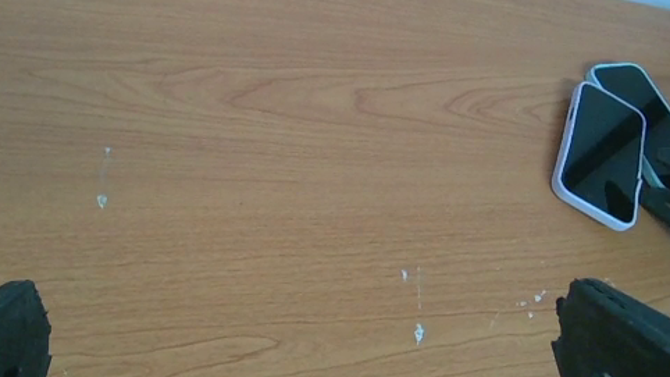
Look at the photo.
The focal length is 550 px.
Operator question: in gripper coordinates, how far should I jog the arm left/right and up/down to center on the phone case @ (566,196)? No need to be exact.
You'd move 23 centimeters right and 19 centimeters down.

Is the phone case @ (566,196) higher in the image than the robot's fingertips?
Yes.

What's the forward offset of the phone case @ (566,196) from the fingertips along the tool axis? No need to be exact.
Roughly 32 centimeters.

